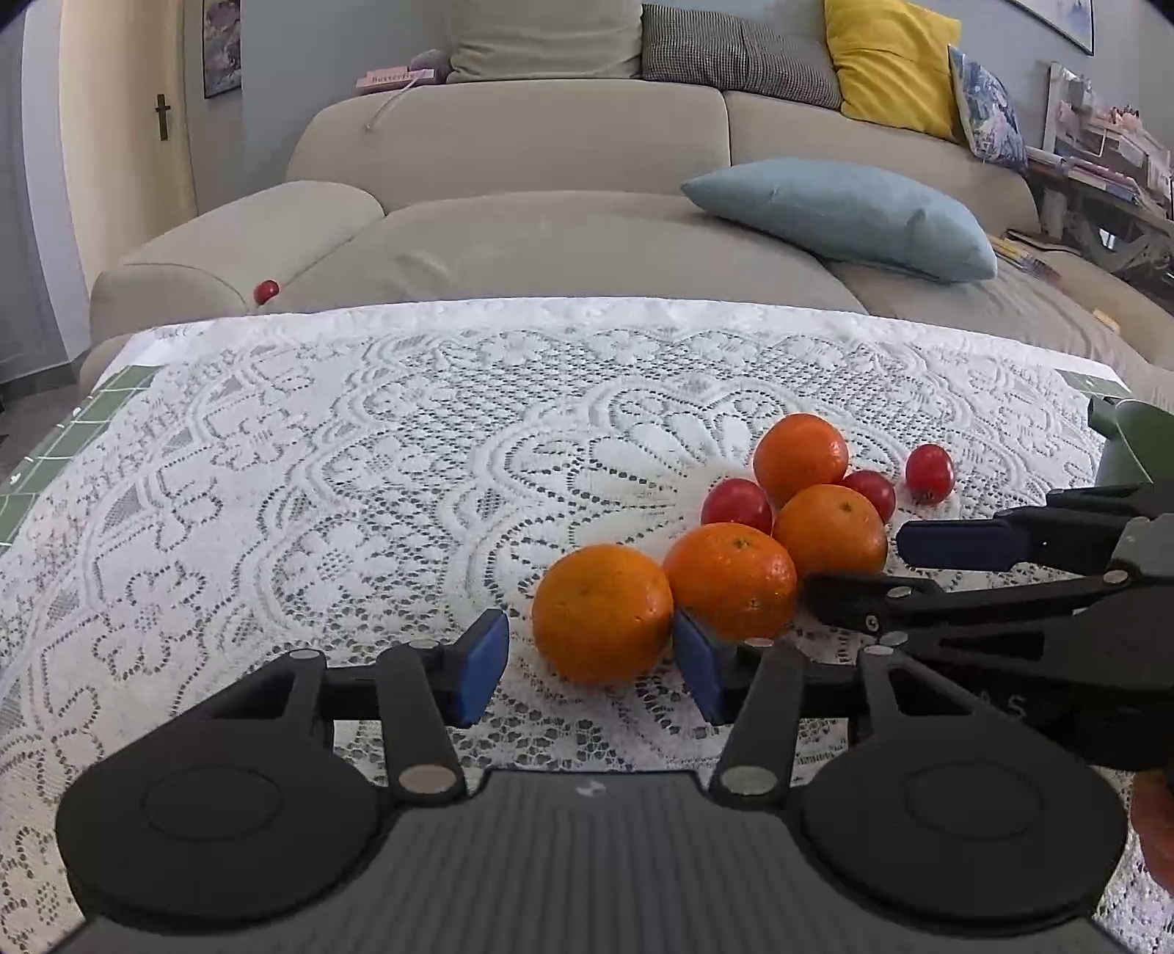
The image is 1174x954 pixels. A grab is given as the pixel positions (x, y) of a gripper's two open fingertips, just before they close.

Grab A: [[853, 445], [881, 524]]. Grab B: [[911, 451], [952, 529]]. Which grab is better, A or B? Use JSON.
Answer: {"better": "B", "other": "misses"}

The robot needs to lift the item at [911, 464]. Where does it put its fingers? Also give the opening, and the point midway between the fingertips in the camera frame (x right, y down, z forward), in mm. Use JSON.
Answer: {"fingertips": [[885, 466], [965, 508]], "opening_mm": 51, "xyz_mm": [176, -2, 250]}

